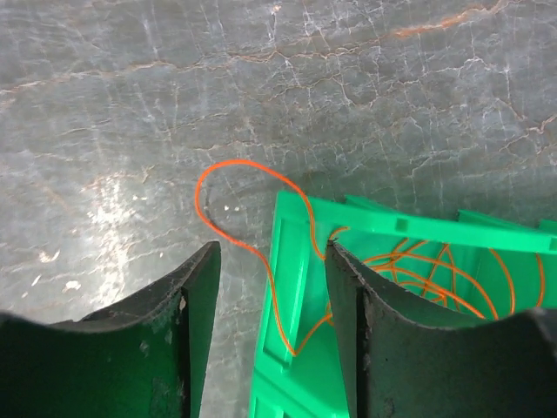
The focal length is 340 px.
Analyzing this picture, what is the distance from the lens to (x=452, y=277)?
263mm

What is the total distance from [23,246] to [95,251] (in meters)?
0.045

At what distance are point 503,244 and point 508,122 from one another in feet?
0.399

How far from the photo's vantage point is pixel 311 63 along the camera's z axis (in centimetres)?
22.3

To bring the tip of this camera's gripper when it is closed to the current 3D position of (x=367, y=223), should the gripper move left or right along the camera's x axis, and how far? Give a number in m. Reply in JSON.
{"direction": "right", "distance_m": 0.047}

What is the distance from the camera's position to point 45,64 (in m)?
0.204

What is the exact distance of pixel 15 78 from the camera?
20.4cm

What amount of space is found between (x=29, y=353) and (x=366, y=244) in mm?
231

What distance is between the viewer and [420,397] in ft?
0.203

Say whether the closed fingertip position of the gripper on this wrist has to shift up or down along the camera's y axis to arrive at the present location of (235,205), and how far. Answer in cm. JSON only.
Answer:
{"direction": "up", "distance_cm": 2.1}

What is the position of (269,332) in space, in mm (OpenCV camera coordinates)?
(-5, 79, 218)

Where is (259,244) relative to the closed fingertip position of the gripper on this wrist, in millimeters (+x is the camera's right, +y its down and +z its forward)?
(-10, 6, 93)

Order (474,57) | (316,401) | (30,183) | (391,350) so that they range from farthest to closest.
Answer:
(474,57)
(30,183)
(316,401)
(391,350)

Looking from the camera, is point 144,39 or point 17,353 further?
point 144,39

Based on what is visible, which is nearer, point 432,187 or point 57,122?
point 57,122

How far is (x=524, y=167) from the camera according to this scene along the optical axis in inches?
10.11

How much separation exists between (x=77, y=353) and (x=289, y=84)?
0.208 metres

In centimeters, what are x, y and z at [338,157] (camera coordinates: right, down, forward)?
(4.3, -3.6, 23.7)

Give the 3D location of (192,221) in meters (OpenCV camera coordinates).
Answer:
(-0.058, 0.008, 0.233)

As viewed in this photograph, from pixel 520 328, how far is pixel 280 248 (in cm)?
17.4

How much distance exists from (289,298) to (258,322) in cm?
5.9

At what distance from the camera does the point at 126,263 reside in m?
0.232

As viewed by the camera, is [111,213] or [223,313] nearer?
[111,213]

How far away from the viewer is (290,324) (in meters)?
0.207

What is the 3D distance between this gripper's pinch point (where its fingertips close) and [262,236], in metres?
0.092

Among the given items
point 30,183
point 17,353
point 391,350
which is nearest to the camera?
point 17,353

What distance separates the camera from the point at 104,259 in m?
0.230
